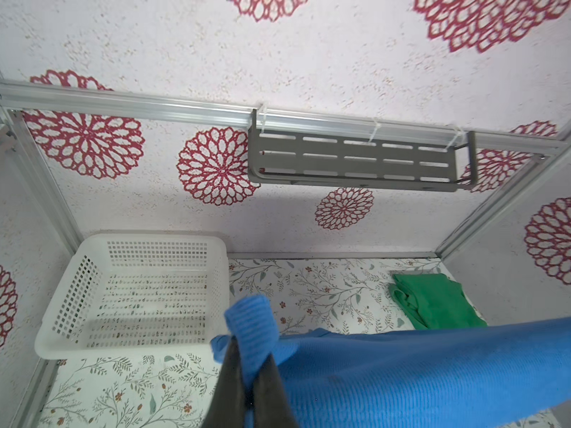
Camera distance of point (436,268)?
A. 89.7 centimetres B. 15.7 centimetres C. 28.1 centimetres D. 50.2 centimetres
A
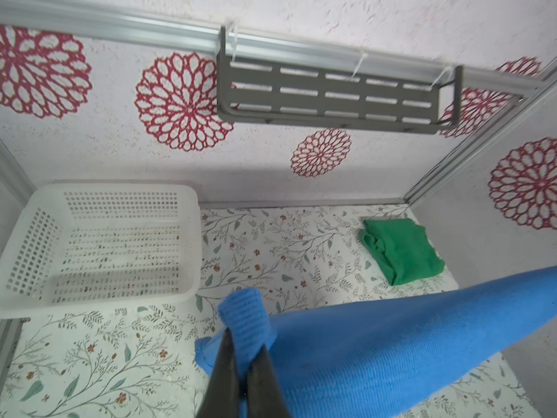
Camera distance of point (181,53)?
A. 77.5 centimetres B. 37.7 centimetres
B
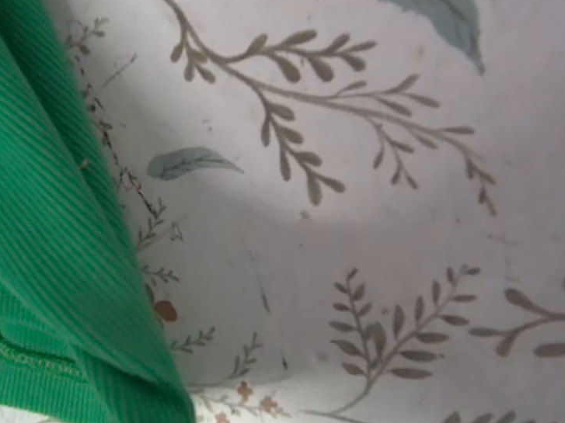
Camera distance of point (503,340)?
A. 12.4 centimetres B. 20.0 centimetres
A
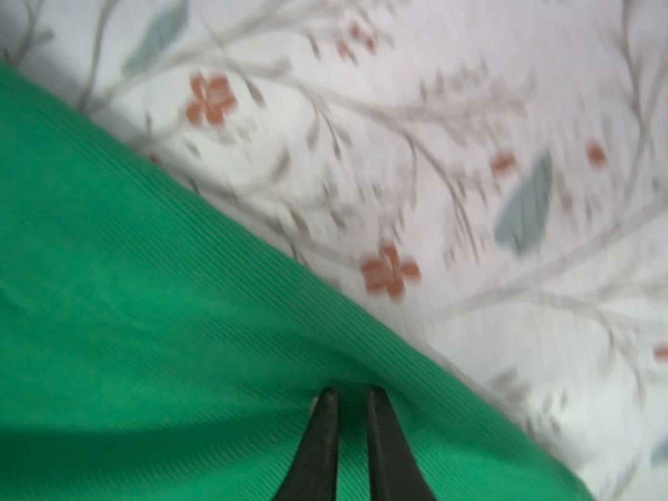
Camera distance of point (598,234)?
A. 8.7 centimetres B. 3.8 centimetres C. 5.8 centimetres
A
